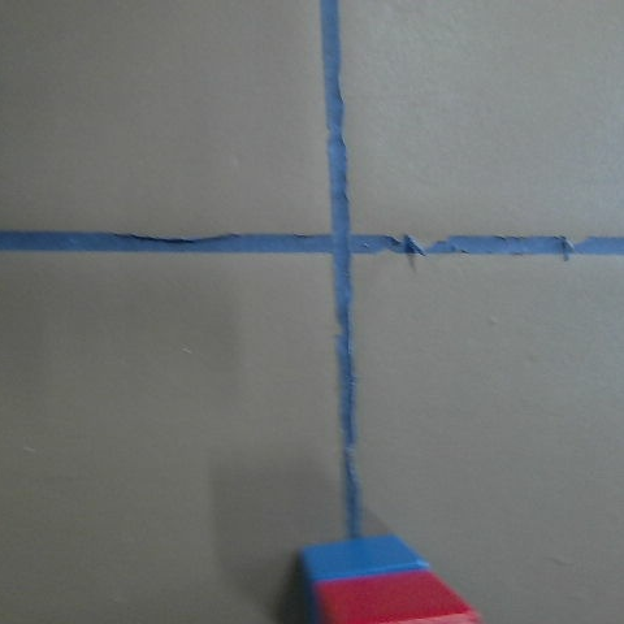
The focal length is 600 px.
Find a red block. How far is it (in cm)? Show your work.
Pixel: (403, 597)
Opposite edges: (316, 597), (459, 597)
Apparent size = 459 - 316 = 143 px
Actual size ≈ 5.5 cm
Distance from the camera = focal length * actual size / apparent size = 600 * 5.5 / 143 = 23.1 cm
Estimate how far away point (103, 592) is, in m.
0.286
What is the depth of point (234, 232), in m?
0.313
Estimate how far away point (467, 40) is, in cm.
34.0
